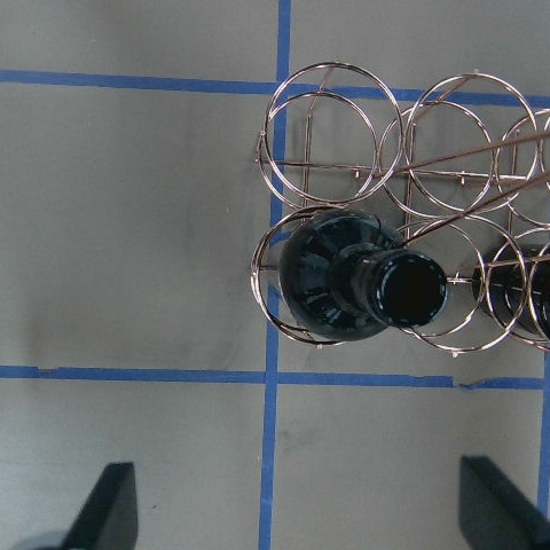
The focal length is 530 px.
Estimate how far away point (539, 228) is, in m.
0.437
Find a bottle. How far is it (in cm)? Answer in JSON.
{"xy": [352, 283], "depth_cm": 22.0}
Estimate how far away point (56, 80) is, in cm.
42.6
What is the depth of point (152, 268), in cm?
43.3
